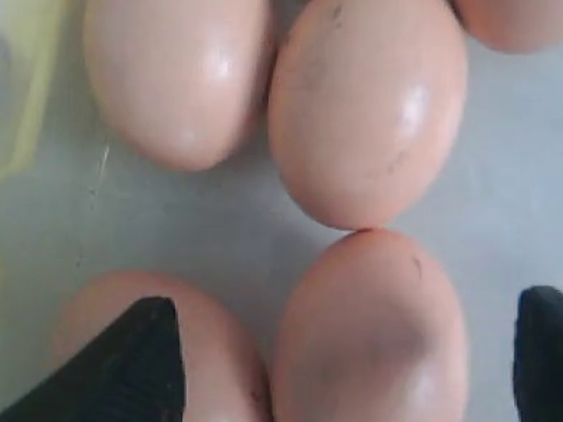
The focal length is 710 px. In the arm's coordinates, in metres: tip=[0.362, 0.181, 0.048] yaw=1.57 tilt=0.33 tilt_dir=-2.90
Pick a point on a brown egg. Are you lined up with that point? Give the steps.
Brown egg: at (369, 372)
Going straight down, the gripper lands at: (350, 315)
Gap right in the image ≈ 0.004 m
Gap up in the image ≈ -0.010 m
Image right, in the arm's axes = (cos(yaw), sin(yaw)) = (cos(1.57), sin(1.57)) = (0.001, 1.000)
Image up, in the arm's axes = (-sin(yaw), cos(yaw)) = (-1.000, 0.001)
Move = gap right × image right + gap up × image up = 0.004 × (0.001, 1.000) + (-0.010) × (-1.000, 0.001) = (0.010, 0.004) m
New position = tip + move = (0.362, 0.181) + (0.010, 0.004) = (0.372, 0.185) m
Length of the move = √(0.010² + 0.004²) = 0.011 m
Lined up (within 0.02 m)? 0.011 < 0.02, so yes
